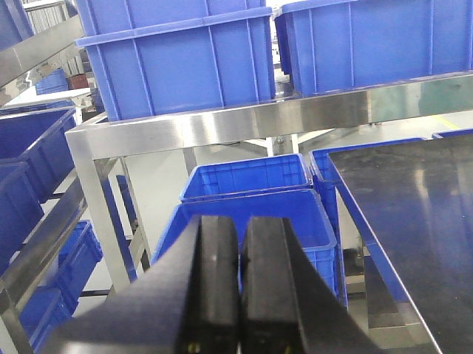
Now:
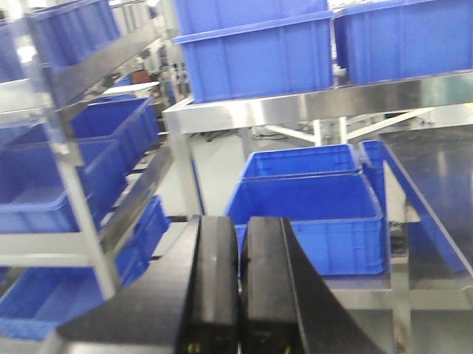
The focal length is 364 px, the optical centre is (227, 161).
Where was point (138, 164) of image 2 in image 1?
[59, 187]
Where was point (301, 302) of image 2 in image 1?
on the gripper
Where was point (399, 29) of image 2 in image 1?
[347, 30]
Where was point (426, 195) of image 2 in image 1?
[395, 250]
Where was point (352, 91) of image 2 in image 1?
[296, 105]
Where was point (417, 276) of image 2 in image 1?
[377, 308]
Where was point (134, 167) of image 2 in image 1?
[55, 191]
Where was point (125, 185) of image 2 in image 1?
[40, 215]
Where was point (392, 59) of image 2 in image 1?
[340, 65]
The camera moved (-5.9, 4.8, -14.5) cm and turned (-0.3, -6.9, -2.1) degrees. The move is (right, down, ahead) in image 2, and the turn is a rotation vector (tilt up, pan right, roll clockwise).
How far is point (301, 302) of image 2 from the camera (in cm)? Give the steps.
Same point in image 1: it moves with the camera, so can't triangulate
Depth by eye ≈ 7.4 cm
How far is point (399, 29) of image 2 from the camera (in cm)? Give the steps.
Same point in image 1: (347, 30)
Lens distortion: small
Corrected for the turn = (347, 30) rotated by (0.3, 6.9, 2.1) degrees = (403, 27)
Parallax in x = 403 − 399 = 4 px, too small to triangulate
Depth by eye ≈ 74.0 cm
